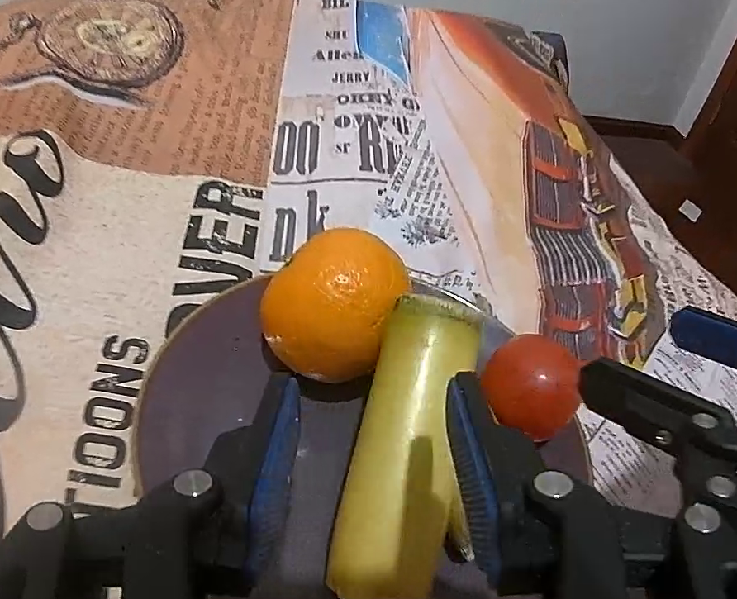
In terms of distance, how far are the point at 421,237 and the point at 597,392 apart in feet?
0.57

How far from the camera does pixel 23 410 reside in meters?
0.18

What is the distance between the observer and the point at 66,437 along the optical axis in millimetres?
182

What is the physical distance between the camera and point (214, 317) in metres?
0.22

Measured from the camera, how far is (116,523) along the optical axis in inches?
2.85

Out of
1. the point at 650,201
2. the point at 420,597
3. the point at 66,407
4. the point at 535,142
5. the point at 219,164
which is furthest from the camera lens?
the point at 650,201

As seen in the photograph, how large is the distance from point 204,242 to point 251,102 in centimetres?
14.8

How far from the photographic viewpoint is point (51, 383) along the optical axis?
19.6 cm

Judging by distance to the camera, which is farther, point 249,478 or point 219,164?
point 219,164

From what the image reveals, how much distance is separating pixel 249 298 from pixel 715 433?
0.645 feet

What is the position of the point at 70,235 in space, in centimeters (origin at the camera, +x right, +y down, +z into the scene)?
(-16.8, -3.3, 24.9)

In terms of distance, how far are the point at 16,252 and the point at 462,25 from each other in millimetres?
456

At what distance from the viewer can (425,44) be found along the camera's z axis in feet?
1.40

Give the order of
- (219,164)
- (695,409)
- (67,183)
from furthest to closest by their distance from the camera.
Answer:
(219,164) > (67,183) > (695,409)

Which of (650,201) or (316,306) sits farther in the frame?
(650,201)

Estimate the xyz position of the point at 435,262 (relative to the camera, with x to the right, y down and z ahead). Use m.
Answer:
(0.039, -0.021, 0.293)

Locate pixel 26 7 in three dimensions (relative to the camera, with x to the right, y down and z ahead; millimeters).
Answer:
(-307, -250, 319)

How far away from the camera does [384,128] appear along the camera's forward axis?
0.36m

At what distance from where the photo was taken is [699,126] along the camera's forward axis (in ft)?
5.72

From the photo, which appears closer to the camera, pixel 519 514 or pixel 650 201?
pixel 519 514

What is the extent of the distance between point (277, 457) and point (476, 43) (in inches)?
18.40

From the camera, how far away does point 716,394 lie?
26.4 cm

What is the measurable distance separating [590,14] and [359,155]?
146.7 centimetres
